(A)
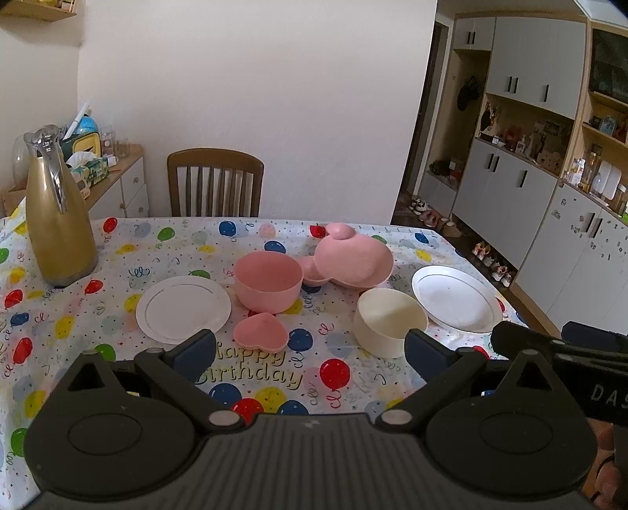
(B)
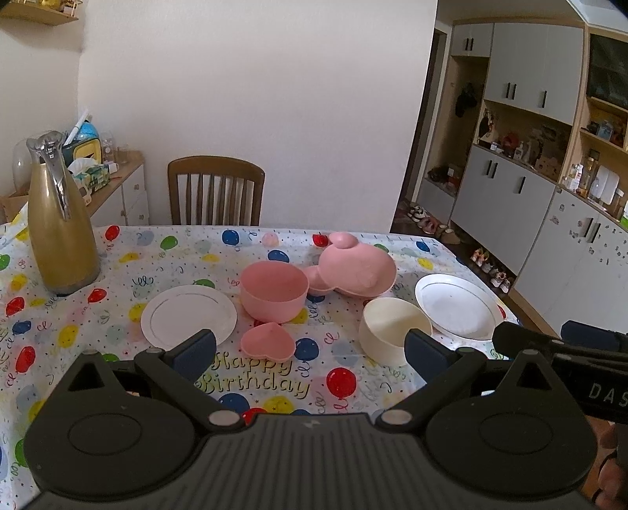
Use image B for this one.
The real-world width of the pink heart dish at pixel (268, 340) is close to 7.7 cm.
